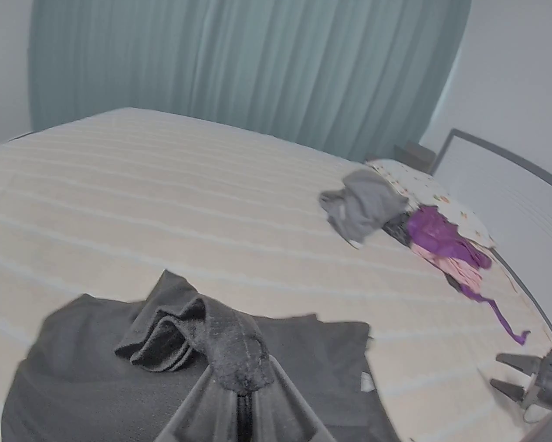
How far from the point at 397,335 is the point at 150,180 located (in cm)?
54.3

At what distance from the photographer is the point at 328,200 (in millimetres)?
598

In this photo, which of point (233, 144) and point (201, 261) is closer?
point (201, 261)

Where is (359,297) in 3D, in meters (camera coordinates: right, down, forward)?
(0.134, 0.118, 0.338)

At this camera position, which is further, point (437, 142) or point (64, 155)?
point (437, 142)

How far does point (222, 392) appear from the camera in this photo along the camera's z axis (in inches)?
2.38

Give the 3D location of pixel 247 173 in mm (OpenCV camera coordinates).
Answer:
(-79, -134, 625)

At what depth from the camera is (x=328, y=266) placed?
15.02 inches

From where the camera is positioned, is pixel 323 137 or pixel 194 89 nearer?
pixel 194 89

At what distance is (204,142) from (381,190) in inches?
24.01

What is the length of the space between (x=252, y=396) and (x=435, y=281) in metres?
0.556

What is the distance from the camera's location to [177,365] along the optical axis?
0.152 meters

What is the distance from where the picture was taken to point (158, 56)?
3.930 feet

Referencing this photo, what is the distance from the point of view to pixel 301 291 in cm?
31.3

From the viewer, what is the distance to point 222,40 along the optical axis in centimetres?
119.3

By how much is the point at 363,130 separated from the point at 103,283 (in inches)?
68.31

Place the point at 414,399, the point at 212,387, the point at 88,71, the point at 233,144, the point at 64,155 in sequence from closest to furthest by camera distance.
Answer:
the point at 212,387, the point at 414,399, the point at 64,155, the point at 233,144, the point at 88,71

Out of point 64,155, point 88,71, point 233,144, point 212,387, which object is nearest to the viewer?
point 212,387

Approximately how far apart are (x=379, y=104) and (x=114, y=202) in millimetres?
1687

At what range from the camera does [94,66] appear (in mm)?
1149

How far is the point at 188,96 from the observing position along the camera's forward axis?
1358 mm

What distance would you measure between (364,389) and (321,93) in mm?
1584

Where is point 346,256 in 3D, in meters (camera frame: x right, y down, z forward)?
(0.135, 0.067, 0.424)
